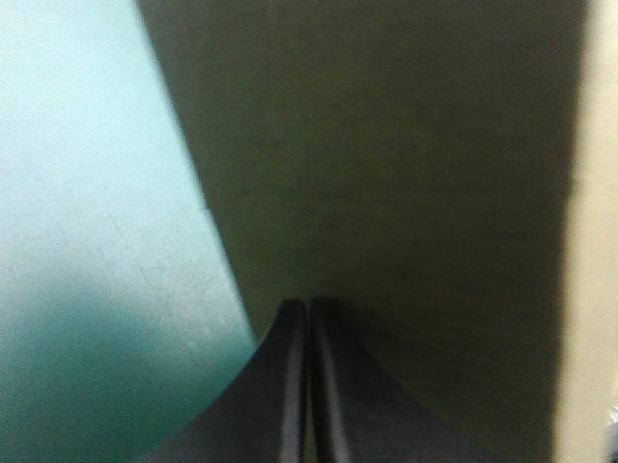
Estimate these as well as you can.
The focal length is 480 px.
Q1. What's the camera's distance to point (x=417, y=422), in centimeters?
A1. 6.7

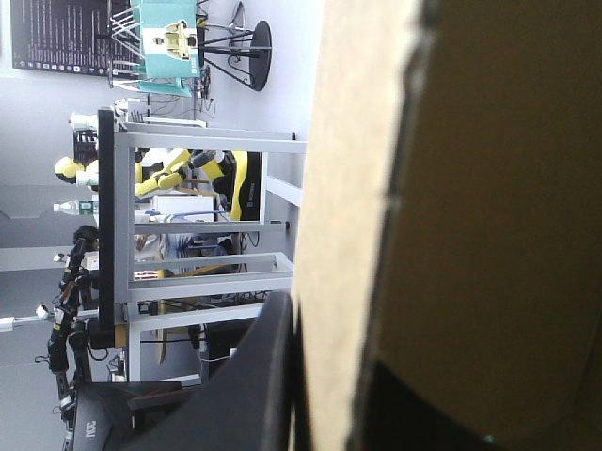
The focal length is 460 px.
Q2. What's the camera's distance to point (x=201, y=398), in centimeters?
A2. 7.1

